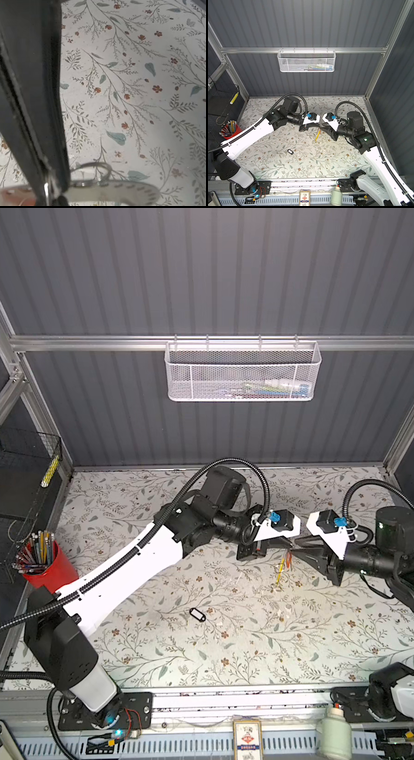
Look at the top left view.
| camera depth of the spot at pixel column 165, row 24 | 23 inches |
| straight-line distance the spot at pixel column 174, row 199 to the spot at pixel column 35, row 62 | 15 inches |
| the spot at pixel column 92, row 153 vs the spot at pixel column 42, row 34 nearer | the spot at pixel column 42, row 34 |
